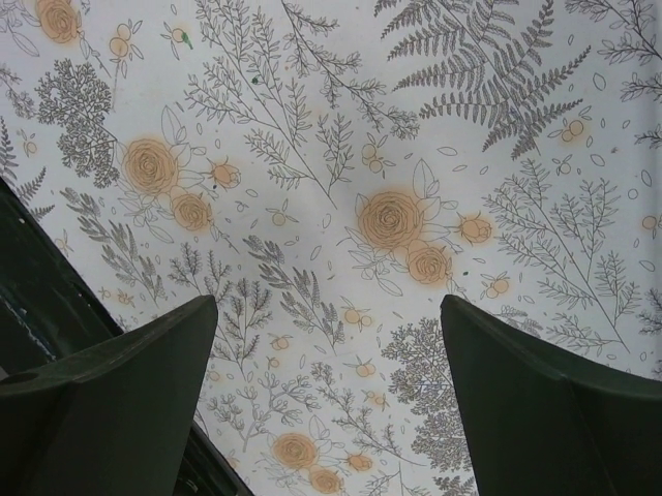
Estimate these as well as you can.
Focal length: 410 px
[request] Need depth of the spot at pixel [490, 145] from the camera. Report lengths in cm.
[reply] 25.1 centimeters
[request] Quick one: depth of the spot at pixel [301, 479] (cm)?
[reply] 36.1 centimeters
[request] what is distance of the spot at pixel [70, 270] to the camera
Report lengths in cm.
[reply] 32.1 centimeters
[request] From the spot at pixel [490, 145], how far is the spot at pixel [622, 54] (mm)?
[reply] 83 millimeters
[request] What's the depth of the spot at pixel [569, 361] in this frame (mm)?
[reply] 86 millimeters
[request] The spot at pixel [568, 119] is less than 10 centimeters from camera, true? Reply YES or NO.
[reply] NO
